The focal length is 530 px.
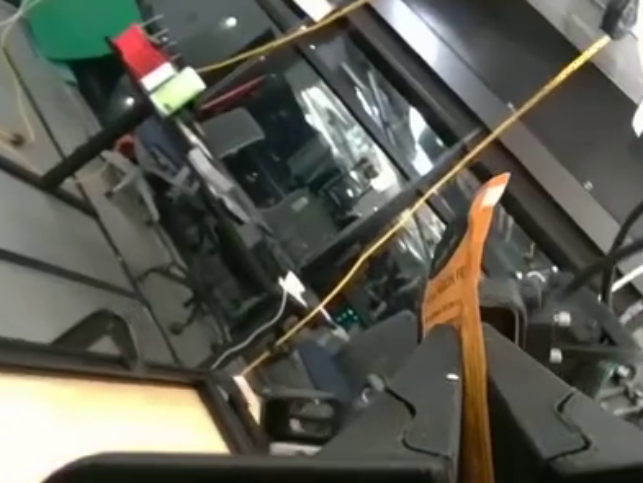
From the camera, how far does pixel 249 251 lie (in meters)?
2.007

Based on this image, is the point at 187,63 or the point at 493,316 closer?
the point at 493,316

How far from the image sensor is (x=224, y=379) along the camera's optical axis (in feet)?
2.461

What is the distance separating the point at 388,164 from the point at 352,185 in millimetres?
282

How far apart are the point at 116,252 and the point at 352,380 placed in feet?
4.758

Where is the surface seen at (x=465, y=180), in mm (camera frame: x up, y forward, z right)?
(395, 3381, 942)

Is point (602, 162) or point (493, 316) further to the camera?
point (602, 162)

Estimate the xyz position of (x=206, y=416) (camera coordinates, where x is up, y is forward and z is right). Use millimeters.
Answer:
(-221, 684, -141)

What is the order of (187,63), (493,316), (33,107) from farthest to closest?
1. (33,107)
2. (187,63)
3. (493,316)

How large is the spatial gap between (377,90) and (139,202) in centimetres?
177.7

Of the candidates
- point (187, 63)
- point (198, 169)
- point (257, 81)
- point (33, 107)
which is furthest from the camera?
point (257, 81)

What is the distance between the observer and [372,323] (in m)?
3.380

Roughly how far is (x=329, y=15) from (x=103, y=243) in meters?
2.167

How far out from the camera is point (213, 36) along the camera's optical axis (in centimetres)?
396.5

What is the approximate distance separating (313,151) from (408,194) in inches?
29.48

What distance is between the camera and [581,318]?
272 mm

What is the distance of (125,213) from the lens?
3416 millimetres

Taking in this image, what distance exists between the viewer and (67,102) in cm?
391.8

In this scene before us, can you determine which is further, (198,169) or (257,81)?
(257,81)

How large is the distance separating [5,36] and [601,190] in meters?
3.931

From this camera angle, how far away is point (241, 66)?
3.841 meters

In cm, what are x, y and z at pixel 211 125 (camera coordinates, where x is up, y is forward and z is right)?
(75.5, 361.2, -69.8)

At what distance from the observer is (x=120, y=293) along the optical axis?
2.694 m
